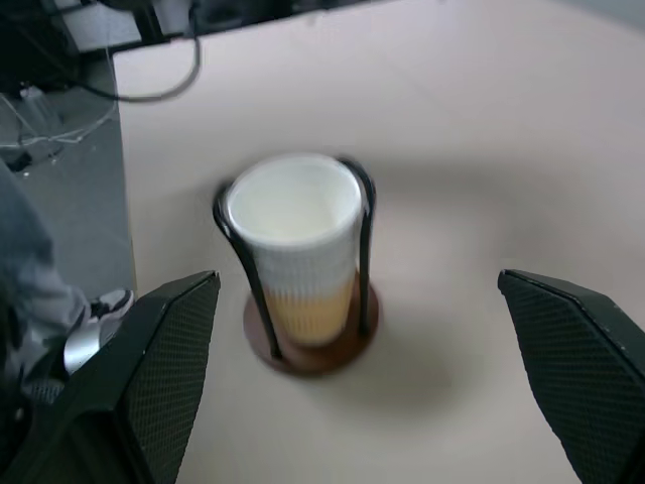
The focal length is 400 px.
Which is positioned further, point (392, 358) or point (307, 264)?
point (392, 358)

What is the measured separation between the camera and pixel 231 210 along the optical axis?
21.3 centimetres

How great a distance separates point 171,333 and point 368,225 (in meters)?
0.16

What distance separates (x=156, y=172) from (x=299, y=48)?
366 mm

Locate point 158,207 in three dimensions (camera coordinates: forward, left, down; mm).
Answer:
(409, 164, -36)

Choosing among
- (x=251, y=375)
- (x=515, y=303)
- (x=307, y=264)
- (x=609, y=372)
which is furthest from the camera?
(x=251, y=375)

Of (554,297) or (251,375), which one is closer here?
(554,297)

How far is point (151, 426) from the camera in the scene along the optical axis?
0.207ft

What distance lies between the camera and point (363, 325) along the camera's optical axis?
28.1 centimetres

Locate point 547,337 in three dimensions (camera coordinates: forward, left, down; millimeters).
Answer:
(82, -48, 20)

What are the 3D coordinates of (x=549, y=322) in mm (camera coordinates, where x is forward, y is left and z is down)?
(81, -48, 16)

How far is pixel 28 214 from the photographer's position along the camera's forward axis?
0.80 metres

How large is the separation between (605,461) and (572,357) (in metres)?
0.02

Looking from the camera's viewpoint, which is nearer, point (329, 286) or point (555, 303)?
point (555, 303)

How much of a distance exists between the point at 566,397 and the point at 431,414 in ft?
0.64

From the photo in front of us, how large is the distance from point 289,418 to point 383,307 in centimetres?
10.7

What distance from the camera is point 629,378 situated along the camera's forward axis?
6.2 cm

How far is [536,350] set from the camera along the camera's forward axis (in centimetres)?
8.6

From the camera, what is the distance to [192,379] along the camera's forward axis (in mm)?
81

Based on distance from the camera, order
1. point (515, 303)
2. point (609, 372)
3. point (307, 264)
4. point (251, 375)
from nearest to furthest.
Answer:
point (609, 372)
point (515, 303)
point (307, 264)
point (251, 375)

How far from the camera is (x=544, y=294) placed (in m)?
0.08

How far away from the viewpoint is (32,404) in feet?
1.03

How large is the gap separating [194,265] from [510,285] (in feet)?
0.98
